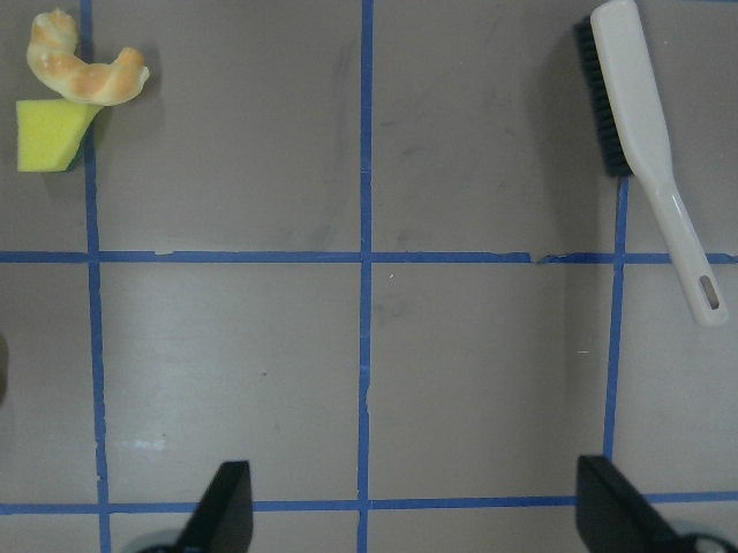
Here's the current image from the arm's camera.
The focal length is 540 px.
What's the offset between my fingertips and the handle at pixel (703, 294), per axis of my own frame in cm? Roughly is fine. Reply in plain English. It needs 25 centimetres right, 2 centimetres up and 27 centimetres forward.
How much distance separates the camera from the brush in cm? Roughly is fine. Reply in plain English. 43 centimetres.
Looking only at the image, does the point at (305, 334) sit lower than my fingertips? No.
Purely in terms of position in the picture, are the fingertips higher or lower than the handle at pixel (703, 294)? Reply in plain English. In the picture, the fingertips appear lower than the handle at pixel (703, 294).
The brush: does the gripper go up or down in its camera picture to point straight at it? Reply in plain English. Up, in its own frame.
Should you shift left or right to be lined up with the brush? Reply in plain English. For the brush, it's right.
